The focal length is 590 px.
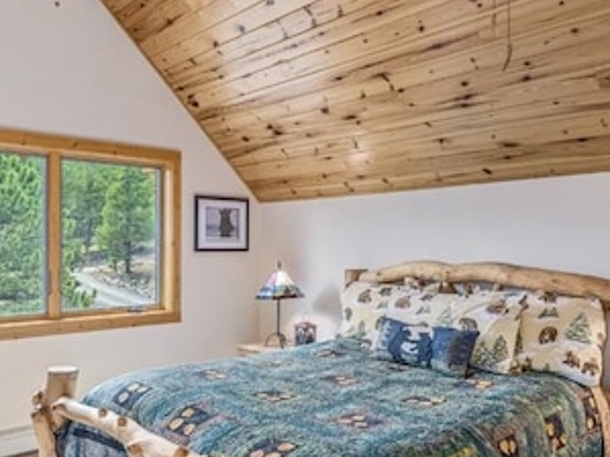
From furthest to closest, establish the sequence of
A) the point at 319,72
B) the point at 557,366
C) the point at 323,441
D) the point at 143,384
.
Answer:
1. the point at 319,72
2. the point at 557,366
3. the point at 143,384
4. the point at 323,441

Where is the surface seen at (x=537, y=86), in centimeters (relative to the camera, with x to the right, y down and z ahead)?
(113, -70, 307)

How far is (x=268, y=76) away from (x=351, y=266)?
5.12 feet

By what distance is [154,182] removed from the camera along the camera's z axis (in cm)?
463

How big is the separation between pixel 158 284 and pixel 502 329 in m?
2.69

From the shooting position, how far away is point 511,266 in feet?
11.9

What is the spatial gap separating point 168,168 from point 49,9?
1.39 m

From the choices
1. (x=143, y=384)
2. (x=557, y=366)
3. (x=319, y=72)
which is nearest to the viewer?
(x=143, y=384)

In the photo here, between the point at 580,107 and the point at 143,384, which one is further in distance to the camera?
the point at 580,107

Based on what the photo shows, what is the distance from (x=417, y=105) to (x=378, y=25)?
0.56 meters

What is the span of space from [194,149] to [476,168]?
218 centimetres

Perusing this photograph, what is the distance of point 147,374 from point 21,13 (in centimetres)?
264

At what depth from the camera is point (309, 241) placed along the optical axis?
4.87 m

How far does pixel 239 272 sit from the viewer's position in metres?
5.11

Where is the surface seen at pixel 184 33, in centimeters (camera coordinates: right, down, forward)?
(-83, -131, 397)

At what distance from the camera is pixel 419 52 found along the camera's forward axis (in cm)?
318

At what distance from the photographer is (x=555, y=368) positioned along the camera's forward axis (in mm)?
3023

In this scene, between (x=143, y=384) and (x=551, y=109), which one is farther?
(x=551, y=109)

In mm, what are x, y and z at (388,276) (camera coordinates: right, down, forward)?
(559, 335, 4157)

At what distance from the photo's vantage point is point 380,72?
11.2 ft

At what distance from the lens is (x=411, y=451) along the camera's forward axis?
192 cm

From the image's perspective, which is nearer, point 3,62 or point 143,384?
point 143,384

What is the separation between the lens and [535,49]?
2886 millimetres
